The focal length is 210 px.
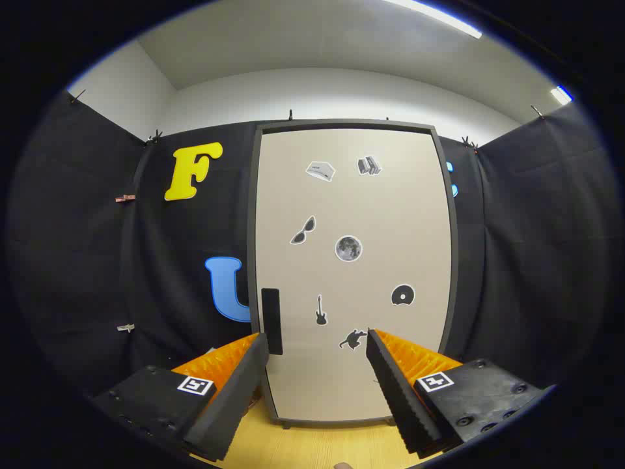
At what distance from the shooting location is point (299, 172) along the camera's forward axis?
36.9 cm

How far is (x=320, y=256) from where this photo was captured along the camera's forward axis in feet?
1.14

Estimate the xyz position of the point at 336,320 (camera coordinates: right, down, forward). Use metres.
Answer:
(0.041, 0.166, 0.333)

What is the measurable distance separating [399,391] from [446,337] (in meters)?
0.34

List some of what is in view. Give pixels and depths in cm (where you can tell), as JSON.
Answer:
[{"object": "round moon", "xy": [348, 249], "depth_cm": 34.5}, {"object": "cabinet", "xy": [351, 127], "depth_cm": 37.1}, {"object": "black cloth wall", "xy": [90, 260]}, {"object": "pale wooden counter", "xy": [312, 446]}, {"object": "disc", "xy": [402, 295], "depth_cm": 32.3}, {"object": "dark upright handle", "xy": [271, 320], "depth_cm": 34.2}]

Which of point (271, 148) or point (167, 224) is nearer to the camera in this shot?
point (271, 148)

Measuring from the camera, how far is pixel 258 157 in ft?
1.25

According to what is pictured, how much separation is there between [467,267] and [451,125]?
1.01 metres

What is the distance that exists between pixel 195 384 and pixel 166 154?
1220 mm

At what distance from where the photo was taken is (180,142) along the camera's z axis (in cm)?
87.2

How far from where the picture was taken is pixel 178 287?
76.6cm

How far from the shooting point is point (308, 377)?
32.6 cm

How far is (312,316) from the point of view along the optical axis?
1.109ft

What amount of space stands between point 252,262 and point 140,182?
1005mm

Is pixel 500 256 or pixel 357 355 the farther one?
pixel 500 256

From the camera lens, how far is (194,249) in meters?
0.80

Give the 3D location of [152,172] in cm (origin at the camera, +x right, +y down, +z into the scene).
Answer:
(-83.9, -38.3, 83.8)
